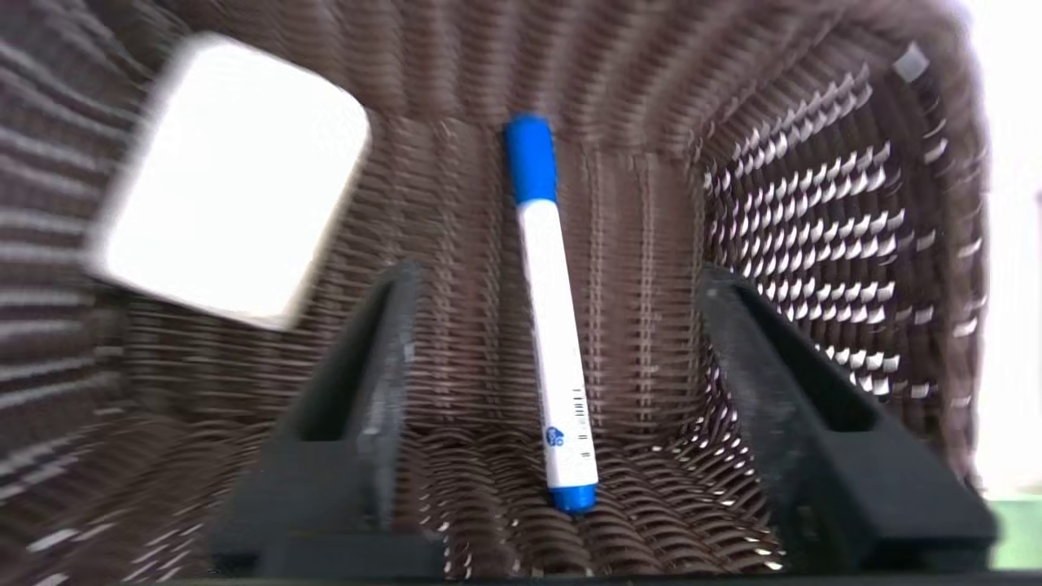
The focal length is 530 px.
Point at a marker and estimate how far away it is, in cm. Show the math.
Pixel: (551, 325)
Edges: (527, 115), (576, 512)
Span in pixels = sqrt((576 - 527)^2 + (512 - 115)^2) = 400 px
Physical span: about 15.9 cm
Depth = focal length * physical span / span in pixels = 530 * 15.9 / 400 = 21.1 cm
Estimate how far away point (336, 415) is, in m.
0.086
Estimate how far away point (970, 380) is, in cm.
15.5
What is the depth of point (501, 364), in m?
0.228
